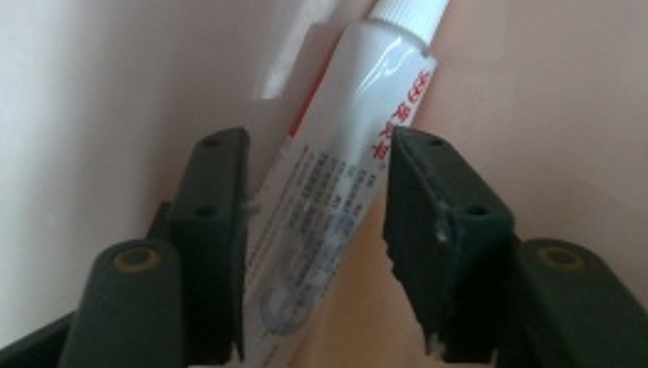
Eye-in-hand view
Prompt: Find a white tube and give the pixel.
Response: <362, 107>

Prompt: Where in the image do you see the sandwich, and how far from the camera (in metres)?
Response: Not found.

